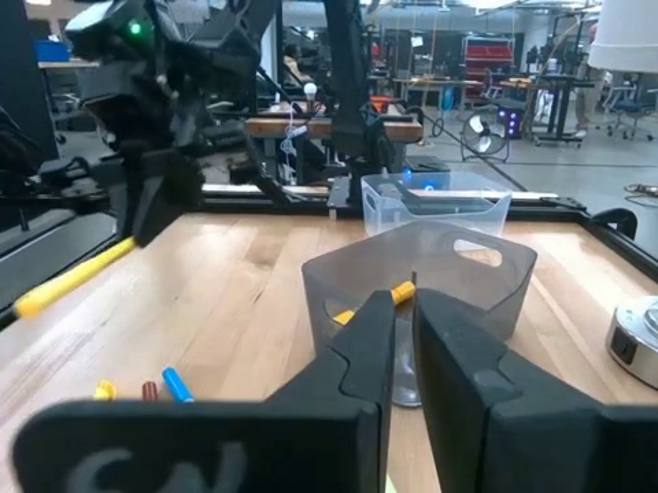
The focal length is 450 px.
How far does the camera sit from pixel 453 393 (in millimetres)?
71

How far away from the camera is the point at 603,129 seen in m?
4.451

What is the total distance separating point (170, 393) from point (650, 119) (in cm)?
554.6

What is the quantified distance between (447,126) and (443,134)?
0.155 metres

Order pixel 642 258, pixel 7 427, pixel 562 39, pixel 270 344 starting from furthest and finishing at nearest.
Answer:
1. pixel 562 39
2. pixel 642 258
3. pixel 270 344
4. pixel 7 427

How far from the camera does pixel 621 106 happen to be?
4317 mm

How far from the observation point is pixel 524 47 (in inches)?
158.57

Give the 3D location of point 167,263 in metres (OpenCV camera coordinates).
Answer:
(-0.206, 0.022, 0.583)

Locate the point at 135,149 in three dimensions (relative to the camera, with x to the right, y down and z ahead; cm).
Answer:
(-15.5, -7.7, 36.4)

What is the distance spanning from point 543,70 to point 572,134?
759mm

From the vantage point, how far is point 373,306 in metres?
0.094

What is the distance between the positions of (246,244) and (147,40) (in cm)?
33.3

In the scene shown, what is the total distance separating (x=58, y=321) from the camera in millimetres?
457

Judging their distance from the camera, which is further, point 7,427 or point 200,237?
point 200,237

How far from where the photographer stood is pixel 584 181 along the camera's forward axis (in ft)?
10.568

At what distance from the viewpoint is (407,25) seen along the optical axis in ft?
12.889

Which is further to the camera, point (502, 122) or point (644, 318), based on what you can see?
point (502, 122)
